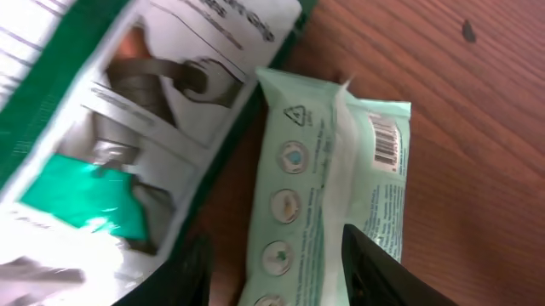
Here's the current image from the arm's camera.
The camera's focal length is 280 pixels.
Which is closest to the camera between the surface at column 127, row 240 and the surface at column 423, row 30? The surface at column 127, row 240, I think.
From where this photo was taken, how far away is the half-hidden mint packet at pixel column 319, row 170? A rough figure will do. I'd say 105mm.
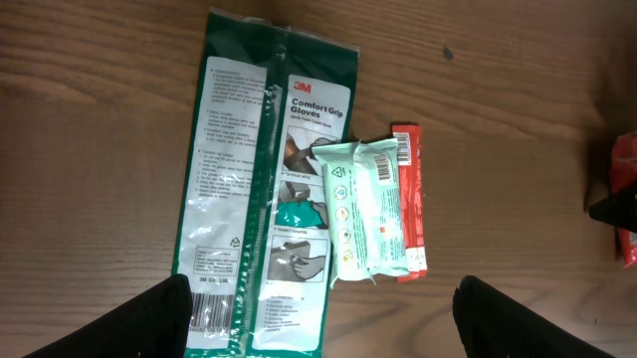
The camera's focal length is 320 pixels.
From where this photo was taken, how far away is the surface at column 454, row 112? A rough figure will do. I'd say 343mm.
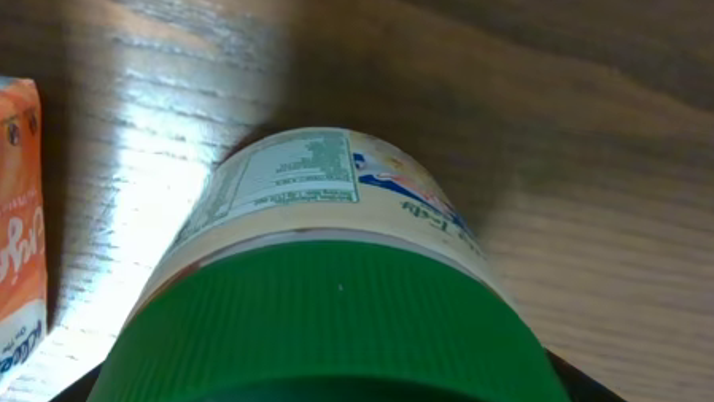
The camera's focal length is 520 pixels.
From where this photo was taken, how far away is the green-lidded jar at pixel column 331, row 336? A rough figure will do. I'd say 57mm.
